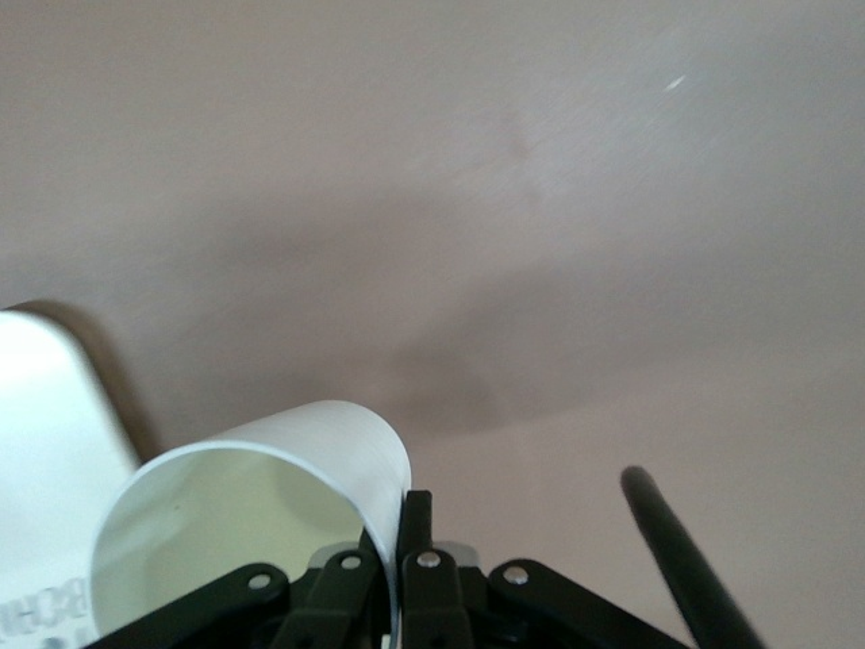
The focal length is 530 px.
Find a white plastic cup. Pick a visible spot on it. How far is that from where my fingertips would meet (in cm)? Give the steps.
Where the fingertips would meet: at (401, 517), depth ≈ 16.4 cm
White plastic cup: at (292, 483), depth ≈ 21.1 cm
Ahead = object depth − fingertip depth = 21.1 − 16.4 = 4.7 cm
Right of the fingertips ≈ -4.7 cm
Down from the fingertips ≈ 0.4 cm
Total distance = √(ahead² + right² + down²) = √(4.7² + (-4.7)² + 0.4²) = 6.7 cm
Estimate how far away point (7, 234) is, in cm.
24.2
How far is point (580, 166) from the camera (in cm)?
24.3
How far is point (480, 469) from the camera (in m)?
0.28
